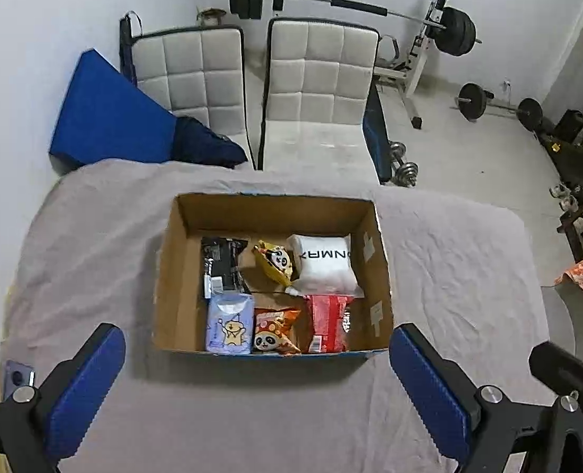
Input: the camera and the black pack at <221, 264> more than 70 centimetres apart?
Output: no
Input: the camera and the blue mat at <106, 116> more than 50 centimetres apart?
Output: yes
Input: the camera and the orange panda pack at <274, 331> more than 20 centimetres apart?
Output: yes
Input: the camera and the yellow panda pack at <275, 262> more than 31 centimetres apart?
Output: yes
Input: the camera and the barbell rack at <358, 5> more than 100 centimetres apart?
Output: yes
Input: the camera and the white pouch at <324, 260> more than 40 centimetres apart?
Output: yes
